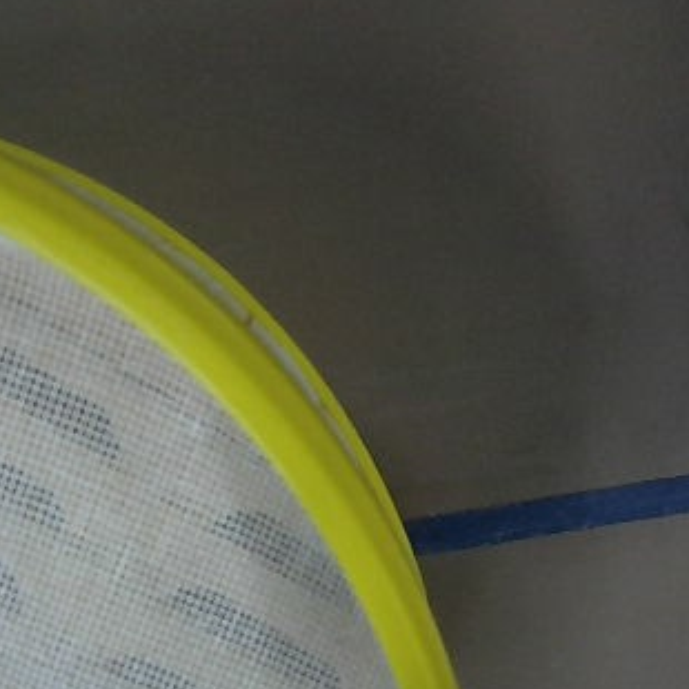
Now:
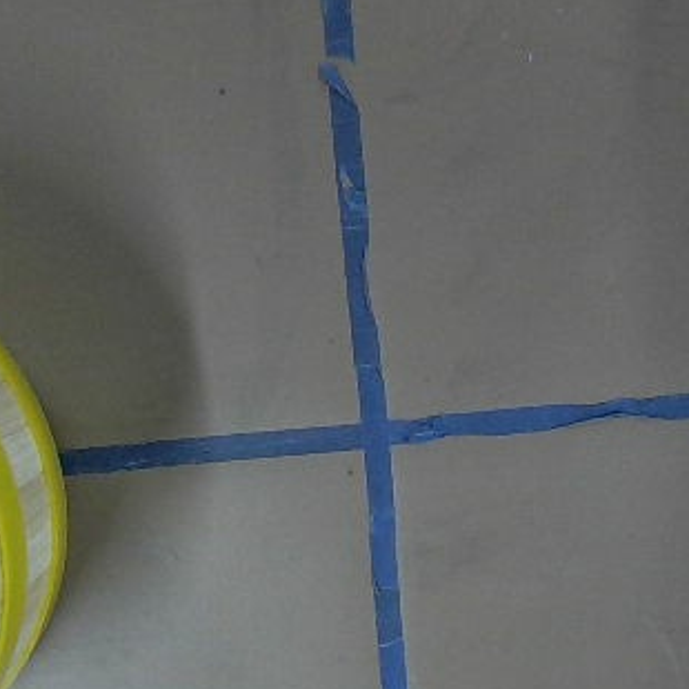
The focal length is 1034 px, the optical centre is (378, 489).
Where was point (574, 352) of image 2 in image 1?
out of view
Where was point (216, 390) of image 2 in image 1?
[622, 418]
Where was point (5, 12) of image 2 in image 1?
out of view
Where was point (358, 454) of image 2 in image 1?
out of view
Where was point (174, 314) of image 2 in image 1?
[565, 310]
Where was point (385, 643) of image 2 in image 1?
out of view
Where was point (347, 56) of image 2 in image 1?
out of view
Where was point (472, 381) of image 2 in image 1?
out of view
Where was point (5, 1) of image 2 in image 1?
out of view
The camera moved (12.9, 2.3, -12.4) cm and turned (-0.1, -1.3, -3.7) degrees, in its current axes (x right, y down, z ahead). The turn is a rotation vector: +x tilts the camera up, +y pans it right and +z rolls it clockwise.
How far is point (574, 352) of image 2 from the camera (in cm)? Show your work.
Same point in image 1: out of view, so can't triangulate
Depth ~ 38.8 cm
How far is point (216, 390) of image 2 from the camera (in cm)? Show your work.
Same point in image 1: (622, 418)
Lens distortion: small
Without the rotation = (622, 418) rotated by (0.1, 1.3, 3.7) degrees = (651, 433)
Shift in x = 651 - 216 = 435 px
Pixels from centre = 651 - 378 = 273 px
Depth = (focal length * move right - pixels from centre * move ahead) / shift = (1034 * 12.9 - 273 * (-12.4)) / 435 = (13338.6 - (-3385.2)) / 435 = 16723.8 / 435 = 38.4 cm
